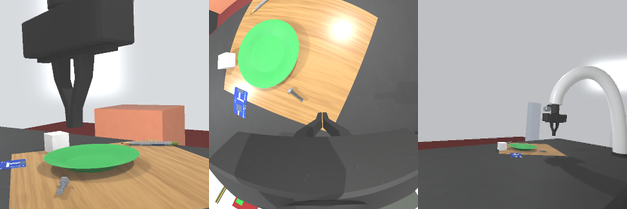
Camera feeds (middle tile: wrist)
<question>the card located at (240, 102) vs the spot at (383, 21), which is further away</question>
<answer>the card located at (240, 102)</answer>
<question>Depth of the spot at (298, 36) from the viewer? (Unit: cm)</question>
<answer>about 20.0 cm</answer>
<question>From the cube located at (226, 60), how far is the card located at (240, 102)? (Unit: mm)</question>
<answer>about 125 mm</answer>
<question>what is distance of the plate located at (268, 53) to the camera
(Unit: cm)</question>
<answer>about 21.2 cm</answer>
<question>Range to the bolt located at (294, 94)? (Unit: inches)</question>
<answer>about 9.1 in</answer>
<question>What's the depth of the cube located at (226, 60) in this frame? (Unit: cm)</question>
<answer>about 18.9 cm</answer>
